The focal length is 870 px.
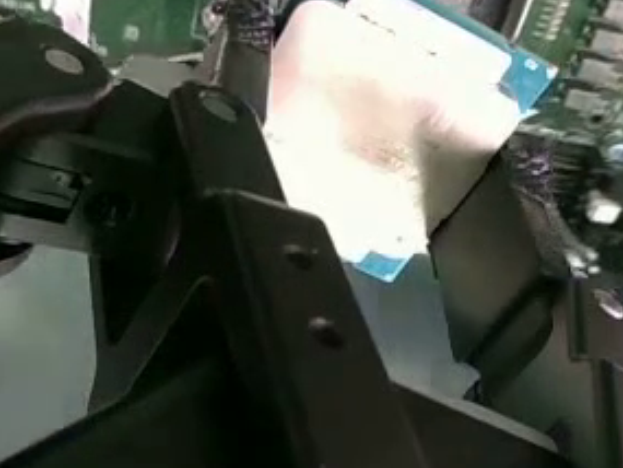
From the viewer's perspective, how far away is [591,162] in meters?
0.282

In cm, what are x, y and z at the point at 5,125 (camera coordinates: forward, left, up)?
(8.9, 3.2, 1.1)

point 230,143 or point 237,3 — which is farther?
point 237,3

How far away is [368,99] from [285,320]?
0.073 meters

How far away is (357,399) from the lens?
0.073 meters

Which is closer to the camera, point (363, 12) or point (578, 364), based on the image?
point (578, 364)

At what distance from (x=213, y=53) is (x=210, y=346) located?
0.059 metres

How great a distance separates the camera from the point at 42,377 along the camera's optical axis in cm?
22.6

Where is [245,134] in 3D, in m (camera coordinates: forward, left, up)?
(0.107, 0.008, 0.012)

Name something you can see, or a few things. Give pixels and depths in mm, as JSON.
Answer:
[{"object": "cpu", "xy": [401, 86], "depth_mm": 141}]

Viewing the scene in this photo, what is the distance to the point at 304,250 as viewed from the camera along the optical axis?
8.8cm

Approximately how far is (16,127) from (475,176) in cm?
8.6

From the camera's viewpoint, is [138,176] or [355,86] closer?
[138,176]

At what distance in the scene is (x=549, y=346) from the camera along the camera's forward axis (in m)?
0.116

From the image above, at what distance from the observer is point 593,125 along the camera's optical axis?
0.926ft

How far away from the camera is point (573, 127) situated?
284mm

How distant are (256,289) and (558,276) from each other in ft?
0.202

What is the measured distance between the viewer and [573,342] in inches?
4.33
